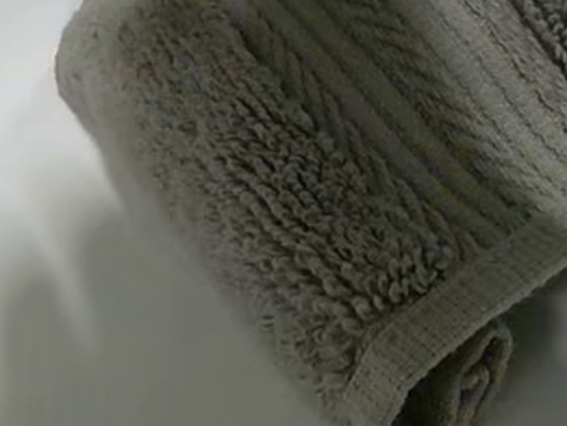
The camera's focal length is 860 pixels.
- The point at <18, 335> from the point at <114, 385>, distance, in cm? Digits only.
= 3.7
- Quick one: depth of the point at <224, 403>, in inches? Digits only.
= 5.7
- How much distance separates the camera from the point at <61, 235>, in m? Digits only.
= 0.214
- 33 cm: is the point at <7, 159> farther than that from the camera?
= no
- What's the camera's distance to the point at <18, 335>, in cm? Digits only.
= 18.7
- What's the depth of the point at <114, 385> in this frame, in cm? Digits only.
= 16.1
